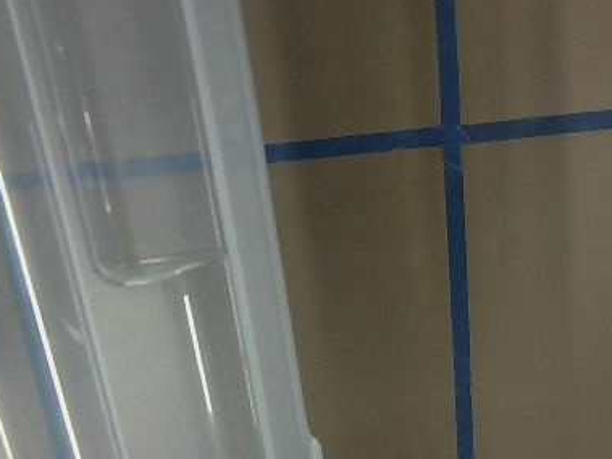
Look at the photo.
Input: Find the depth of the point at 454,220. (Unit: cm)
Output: 40.3 cm
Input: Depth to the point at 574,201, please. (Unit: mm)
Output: 398 mm
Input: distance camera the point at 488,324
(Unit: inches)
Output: 16.5 in
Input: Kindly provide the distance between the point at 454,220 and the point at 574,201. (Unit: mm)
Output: 65 mm
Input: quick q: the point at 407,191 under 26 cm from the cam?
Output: No
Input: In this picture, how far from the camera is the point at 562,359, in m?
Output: 0.423 m
